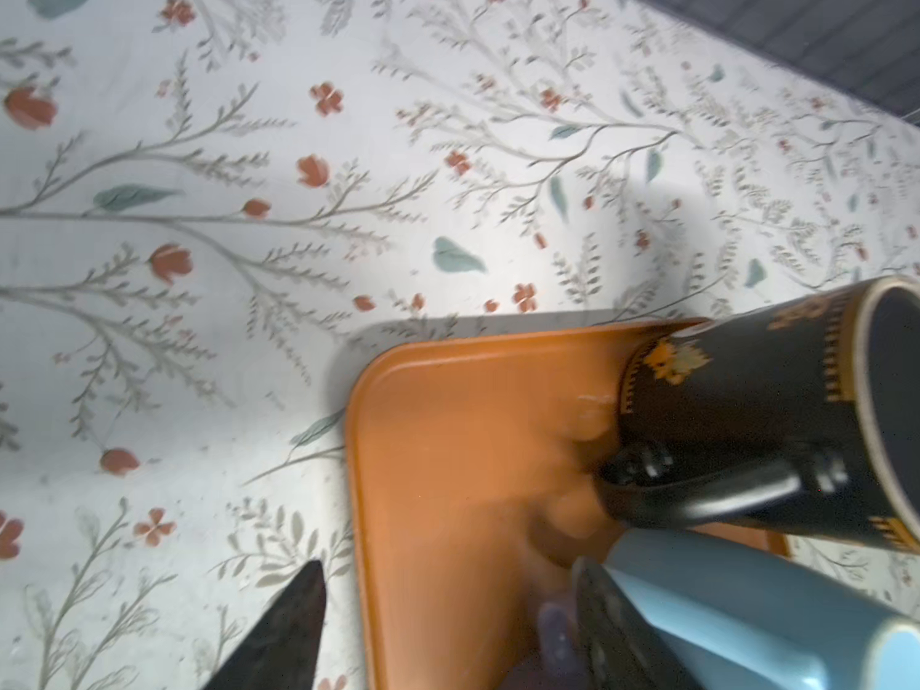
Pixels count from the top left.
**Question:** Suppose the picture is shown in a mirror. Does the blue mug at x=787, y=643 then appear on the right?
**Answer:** No.

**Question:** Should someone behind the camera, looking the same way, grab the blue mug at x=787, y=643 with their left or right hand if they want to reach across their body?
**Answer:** Left.

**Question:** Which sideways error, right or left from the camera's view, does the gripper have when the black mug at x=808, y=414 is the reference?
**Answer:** Left.

